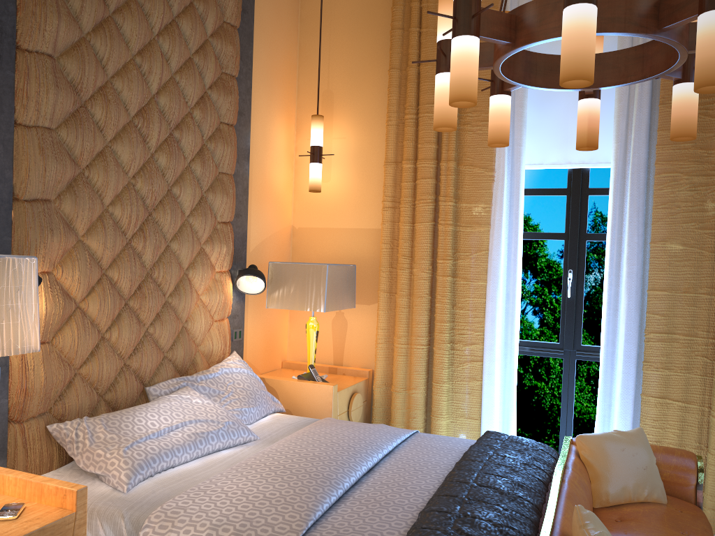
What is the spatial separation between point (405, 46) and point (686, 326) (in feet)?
8.15

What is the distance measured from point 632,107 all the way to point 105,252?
10.0 ft

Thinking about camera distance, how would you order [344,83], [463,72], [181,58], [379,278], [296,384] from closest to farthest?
[463,72] < [181,58] < [296,384] < [379,278] < [344,83]

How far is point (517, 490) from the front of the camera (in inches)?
93.6

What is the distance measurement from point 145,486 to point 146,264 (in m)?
1.13

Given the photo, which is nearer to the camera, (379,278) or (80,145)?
(80,145)

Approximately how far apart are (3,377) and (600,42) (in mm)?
2713

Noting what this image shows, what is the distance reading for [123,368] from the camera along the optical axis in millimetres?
2986

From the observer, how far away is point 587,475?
276cm

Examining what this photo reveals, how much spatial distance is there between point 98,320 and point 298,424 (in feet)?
4.03

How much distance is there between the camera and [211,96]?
3.53 m

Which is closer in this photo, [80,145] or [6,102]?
[6,102]

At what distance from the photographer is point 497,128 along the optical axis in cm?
250

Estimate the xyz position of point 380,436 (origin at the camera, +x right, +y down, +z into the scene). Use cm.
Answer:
(11, 77, 305)

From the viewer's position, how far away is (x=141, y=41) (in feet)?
9.73

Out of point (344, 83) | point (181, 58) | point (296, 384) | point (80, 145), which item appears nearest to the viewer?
point (80, 145)

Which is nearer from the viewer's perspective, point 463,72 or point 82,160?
point 463,72

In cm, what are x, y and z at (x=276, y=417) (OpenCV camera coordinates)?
(-47, 79, 360)

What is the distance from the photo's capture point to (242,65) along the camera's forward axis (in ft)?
12.6

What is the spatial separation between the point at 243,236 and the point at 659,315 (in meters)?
2.55

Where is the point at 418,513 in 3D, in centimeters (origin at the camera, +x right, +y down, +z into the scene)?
(22, 84, 223)

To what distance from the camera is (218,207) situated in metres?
3.62

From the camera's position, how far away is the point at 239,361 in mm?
3664
